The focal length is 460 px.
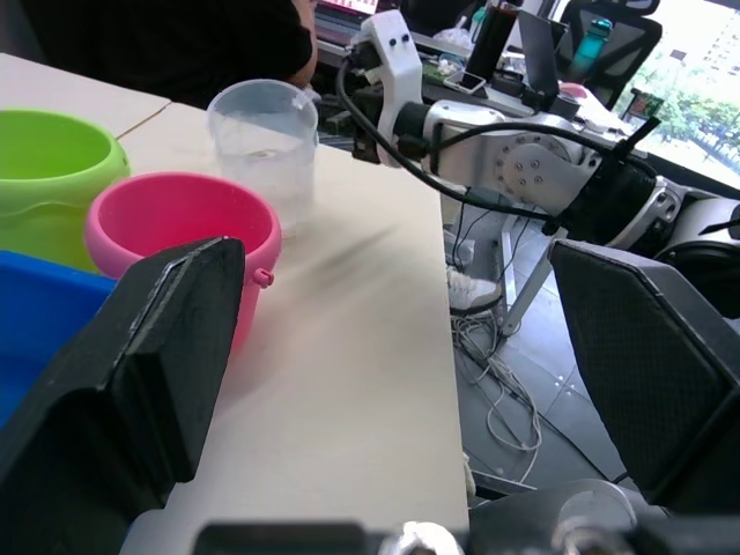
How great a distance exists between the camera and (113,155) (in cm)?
28.8

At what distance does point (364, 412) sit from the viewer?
306 mm

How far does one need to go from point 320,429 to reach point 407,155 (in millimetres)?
230

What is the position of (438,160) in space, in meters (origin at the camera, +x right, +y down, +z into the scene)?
(0.058, -0.094, 0.371)

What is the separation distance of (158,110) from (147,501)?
0.631 metres

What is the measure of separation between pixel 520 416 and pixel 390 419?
1081 mm

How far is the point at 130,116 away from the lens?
55.9cm

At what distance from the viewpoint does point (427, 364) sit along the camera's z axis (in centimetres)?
35.7

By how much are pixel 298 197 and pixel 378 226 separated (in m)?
0.110

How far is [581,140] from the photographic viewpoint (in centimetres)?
31.5

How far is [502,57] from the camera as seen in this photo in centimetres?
119.0

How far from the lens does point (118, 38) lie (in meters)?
0.876

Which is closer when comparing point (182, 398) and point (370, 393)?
point (182, 398)

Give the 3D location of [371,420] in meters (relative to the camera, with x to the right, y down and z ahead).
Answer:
(0.003, 0.096, 0.303)

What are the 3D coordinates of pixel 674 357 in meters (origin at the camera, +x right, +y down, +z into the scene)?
(0.043, 0.011, 0.062)

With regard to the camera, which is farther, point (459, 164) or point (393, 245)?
point (393, 245)

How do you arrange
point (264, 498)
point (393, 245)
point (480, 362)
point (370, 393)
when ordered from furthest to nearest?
point (480, 362) > point (393, 245) > point (370, 393) > point (264, 498)

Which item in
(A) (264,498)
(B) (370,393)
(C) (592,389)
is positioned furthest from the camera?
(B) (370,393)

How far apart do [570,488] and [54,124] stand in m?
0.515

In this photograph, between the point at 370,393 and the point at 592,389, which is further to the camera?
the point at 370,393

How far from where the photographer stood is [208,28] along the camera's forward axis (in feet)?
2.839

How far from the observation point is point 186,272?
0.230 feet

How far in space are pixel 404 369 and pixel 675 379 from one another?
0.953 feet
